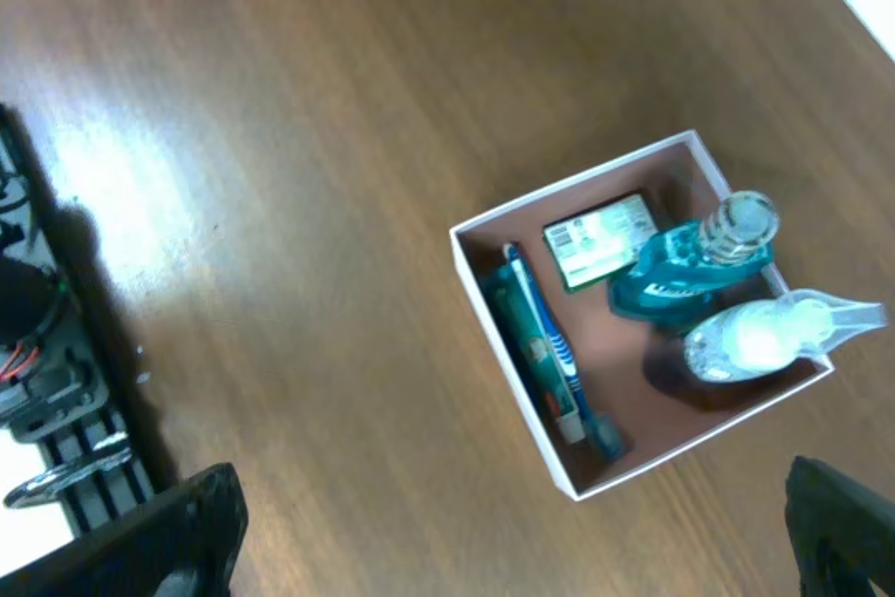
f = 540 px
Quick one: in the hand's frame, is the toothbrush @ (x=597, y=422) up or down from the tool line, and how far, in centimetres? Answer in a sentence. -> The gripper's vertical error to the toothbrush @ (x=597, y=422), expressed in its own frame, is 19.0 centimetres down.
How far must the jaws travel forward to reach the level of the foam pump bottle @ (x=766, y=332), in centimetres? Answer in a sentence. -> The forward distance from the fingertips along the gripper's axis to the foam pump bottle @ (x=766, y=332) is 20.0 centimetres.
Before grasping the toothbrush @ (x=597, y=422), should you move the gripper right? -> Yes
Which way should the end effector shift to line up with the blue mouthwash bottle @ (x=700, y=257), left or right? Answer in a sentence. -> For alignment with the blue mouthwash bottle @ (x=700, y=257), the direction of travel is right.
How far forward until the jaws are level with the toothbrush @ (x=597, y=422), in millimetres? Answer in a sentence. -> Depth-wise, along the approach, the toothbrush @ (x=597, y=422) lies in front of the fingers by 267 millimetres.
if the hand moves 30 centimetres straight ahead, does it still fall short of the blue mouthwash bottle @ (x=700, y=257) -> No
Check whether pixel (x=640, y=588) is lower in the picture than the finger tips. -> Yes.
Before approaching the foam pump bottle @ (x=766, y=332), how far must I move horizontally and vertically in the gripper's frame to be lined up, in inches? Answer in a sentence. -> The sideways and vertical offset from the gripper's axis to the foam pump bottle @ (x=766, y=332) is 5.9 inches to the right and 3.0 inches down.
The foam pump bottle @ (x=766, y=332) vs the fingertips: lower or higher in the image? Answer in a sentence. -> The foam pump bottle @ (x=766, y=332) is higher in the image.
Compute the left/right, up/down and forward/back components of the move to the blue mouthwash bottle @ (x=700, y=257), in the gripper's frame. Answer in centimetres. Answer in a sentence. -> Using the gripper's own axes, the move from the fingertips to the blue mouthwash bottle @ (x=700, y=257) is 11.4 centimetres to the right, 3.9 centimetres down and 22.4 centimetres forward.
